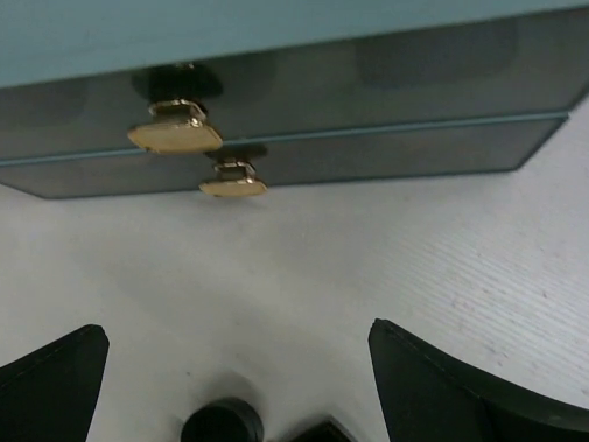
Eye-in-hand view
Estimate the distance from the camera to the gold handle located at (x=179, y=128).
18.8 cm
To grasp the gold handle located at (x=179, y=128), what opening width is needed?
3.2 cm
Depth reading at the black round compact?
27.4 cm
